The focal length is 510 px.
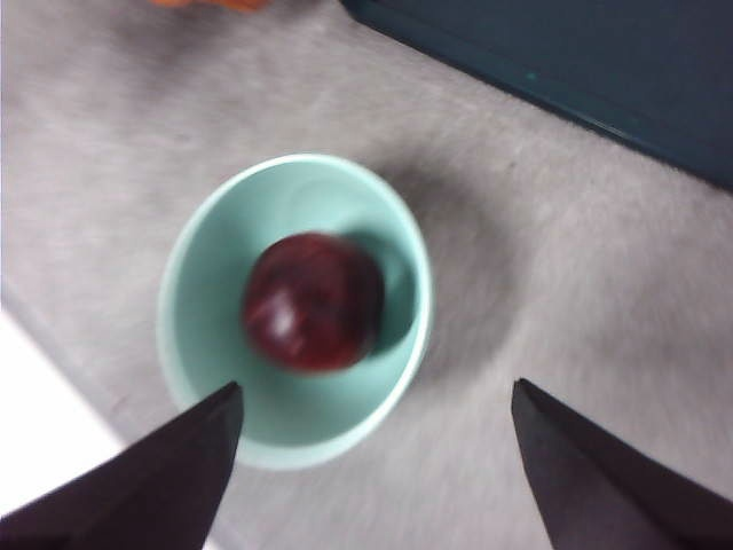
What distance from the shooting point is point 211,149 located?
0.991ft

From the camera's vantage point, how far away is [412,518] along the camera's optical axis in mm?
227

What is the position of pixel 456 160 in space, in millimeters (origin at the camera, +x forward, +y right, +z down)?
(245, 38, -53)

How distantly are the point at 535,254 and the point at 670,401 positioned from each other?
0.250 ft

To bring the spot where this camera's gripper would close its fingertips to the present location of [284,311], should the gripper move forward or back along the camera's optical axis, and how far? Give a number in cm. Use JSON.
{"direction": "forward", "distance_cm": 7.6}

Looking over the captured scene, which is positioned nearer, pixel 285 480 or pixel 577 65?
pixel 577 65

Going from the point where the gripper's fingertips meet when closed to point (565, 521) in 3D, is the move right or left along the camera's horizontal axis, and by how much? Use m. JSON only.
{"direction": "right", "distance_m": 0.034}

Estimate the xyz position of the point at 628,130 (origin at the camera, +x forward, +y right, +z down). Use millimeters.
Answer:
(213, 104, -59)

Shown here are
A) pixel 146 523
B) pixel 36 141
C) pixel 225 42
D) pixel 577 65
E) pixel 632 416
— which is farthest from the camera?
pixel 36 141

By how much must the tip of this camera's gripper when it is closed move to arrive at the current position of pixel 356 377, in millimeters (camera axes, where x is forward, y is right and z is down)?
(111, -10, 18)

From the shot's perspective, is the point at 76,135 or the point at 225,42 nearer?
the point at 225,42

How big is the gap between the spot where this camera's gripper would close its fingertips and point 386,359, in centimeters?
10.9

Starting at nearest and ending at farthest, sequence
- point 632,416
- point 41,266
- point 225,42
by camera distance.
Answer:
point 632,416 < point 225,42 < point 41,266

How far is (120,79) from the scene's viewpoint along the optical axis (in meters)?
0.34

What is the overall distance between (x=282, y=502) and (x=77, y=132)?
275 millimetres

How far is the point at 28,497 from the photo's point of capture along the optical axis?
0.31m

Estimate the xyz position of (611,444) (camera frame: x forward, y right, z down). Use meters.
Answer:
(0.089, 0.041, 0.029)

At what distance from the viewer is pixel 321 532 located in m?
0.24

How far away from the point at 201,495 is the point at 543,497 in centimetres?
6.8

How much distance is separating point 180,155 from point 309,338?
0.568ft

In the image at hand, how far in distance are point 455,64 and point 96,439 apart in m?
0.29

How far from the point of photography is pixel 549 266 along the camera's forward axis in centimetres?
22.2

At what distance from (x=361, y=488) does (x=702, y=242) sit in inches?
7.00

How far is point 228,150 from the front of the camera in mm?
297

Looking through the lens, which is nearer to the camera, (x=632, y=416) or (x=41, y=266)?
(x=632, y=416)

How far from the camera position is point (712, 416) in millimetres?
192

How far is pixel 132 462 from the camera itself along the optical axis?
8.5 centimetres
